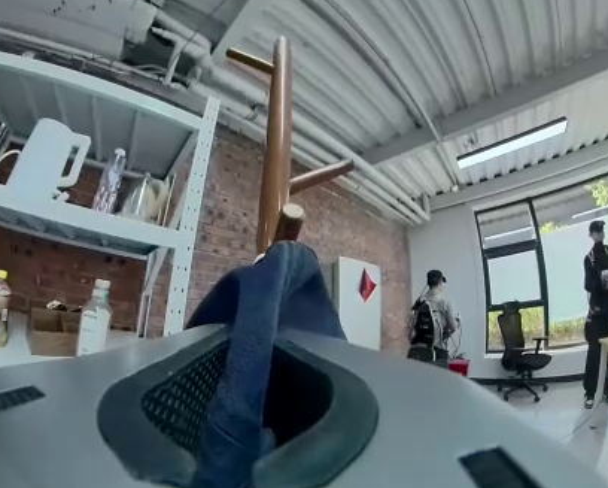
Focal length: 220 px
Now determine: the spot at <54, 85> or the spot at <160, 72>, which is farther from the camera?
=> The spot at <160, 72>
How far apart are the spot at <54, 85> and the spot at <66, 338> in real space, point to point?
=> 82.0 cm
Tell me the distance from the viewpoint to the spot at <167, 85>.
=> 101.9 cm
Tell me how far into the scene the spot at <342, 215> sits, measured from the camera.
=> 253.0 cm
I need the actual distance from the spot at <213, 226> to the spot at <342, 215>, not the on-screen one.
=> 154.4 cm
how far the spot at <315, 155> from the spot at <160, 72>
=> 145.2 cm
